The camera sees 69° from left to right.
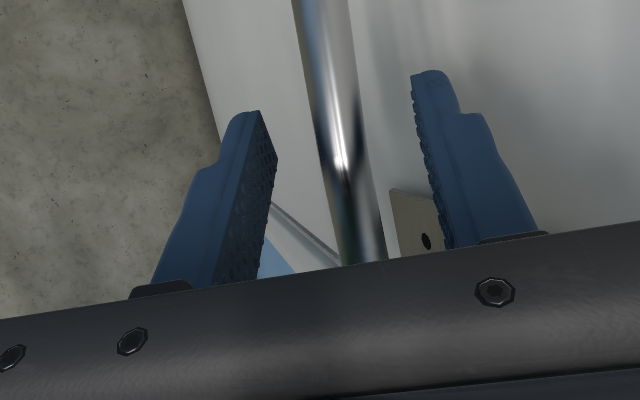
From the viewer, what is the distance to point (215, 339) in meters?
0.064

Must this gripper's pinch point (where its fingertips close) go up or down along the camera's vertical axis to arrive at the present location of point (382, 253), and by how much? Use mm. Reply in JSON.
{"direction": "down", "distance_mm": 42}

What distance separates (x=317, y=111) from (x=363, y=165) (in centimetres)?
2.1

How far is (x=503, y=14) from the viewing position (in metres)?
0.143

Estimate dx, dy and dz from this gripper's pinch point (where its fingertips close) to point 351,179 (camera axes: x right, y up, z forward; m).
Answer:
(0.003, -0.020, -0.014)

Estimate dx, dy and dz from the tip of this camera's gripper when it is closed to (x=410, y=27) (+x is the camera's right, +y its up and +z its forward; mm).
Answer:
(31, 46, 44)

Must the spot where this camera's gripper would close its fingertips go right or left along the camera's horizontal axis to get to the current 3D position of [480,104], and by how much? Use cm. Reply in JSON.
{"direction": "right", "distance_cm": 5.0}

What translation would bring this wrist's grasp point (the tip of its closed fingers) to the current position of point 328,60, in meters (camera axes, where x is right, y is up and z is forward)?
(-0.004, 0.014, -0.018)

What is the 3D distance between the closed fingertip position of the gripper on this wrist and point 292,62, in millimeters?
237

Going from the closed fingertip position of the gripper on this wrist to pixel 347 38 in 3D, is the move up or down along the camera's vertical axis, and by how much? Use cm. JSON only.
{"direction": "up", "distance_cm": 2.0}

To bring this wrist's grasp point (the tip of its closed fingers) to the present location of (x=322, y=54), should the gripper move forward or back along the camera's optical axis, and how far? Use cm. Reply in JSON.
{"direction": "back", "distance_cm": 1.8}

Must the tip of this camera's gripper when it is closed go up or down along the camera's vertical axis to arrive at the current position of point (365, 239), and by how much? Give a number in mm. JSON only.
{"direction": "down", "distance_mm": 38}

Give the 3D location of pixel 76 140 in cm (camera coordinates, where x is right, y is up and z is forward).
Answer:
(-53.8, 13.1, 103.5)

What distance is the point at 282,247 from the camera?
0.580 metres

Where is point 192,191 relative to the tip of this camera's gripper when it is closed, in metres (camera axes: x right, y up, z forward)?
(-0.039, -0.024, -0.031)

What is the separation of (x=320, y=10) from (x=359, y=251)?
0.071 meters

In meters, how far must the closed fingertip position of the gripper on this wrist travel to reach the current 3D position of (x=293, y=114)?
0.269

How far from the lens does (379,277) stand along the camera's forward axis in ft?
0.213

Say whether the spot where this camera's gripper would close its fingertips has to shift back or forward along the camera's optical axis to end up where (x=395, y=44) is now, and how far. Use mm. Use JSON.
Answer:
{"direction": "forward", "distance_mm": 60}
